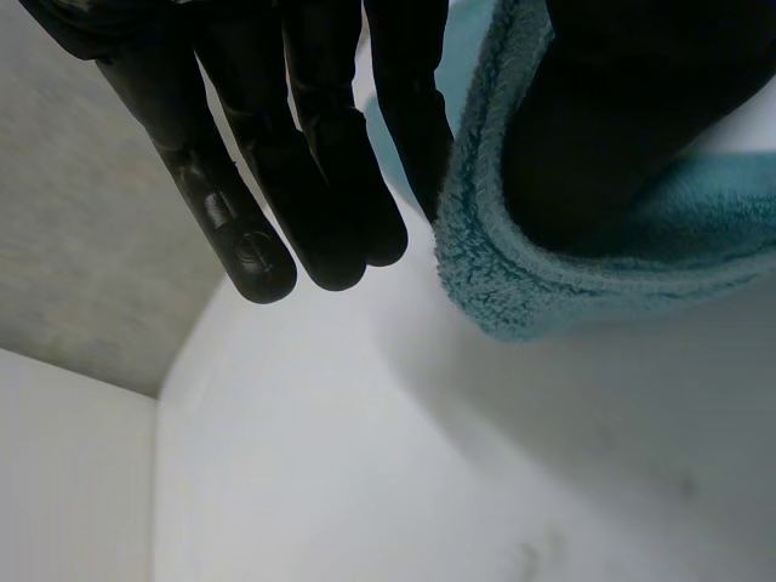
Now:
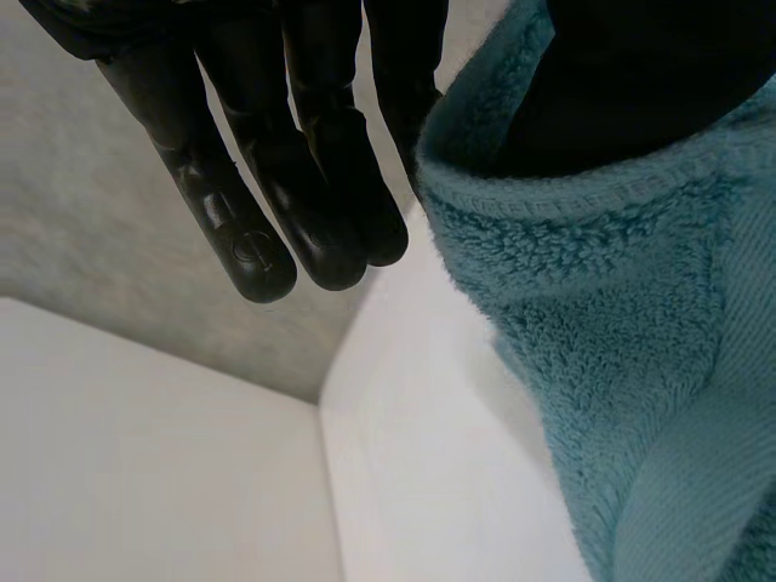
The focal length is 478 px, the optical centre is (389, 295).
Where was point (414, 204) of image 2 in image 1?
hidden
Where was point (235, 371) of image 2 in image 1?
[76, 366]
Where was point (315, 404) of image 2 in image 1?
[155, 398]
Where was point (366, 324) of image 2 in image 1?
[206, 326]
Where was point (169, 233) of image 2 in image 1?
[8, 232]
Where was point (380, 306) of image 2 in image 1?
[218, 311]
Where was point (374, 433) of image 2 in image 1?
[193, 421]
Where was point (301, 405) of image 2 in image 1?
[140, 399]
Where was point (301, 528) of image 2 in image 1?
[120, 503]
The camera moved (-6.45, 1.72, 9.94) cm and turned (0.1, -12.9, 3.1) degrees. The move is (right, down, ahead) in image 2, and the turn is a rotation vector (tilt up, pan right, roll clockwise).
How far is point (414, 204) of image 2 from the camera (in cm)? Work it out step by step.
Match in image 1: hidden, so can't triangulate
Depth by eye ≈ 56.6 cm
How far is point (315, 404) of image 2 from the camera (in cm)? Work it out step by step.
Match in image 1: (155, 398)
Lens distortion: small
Corrected for the turn = (155, 398) rotated by (-0.1, 12.9, -3.1) degrees = (282, 400)
Disparity in x = 282 − 315 = -33 px
Pixels from centre = 282 − 389 = -107 px
Depth = (focal length × move right − pixels from centre × move ahead) / disparity = (478 × (-6.45) − (-107) × 9.94) / (-33) = (-3083.1 − (-1063.58)) / (-33) = -2019.52 / (-33) = 61.2 cm
